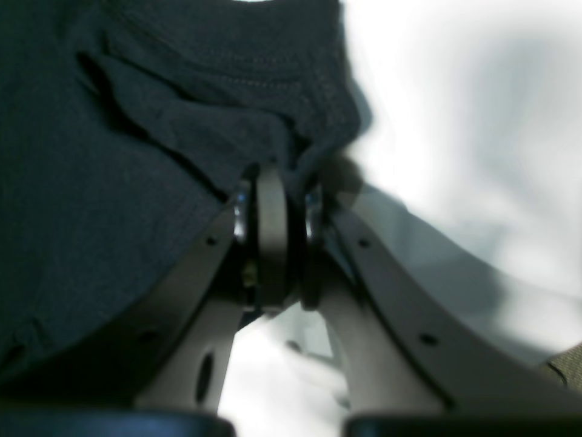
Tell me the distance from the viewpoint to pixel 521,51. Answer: 8.8 centimetres.
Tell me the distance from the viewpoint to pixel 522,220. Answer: 9.3 centimetres.
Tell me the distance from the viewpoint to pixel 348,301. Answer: 7.6 centimetres.
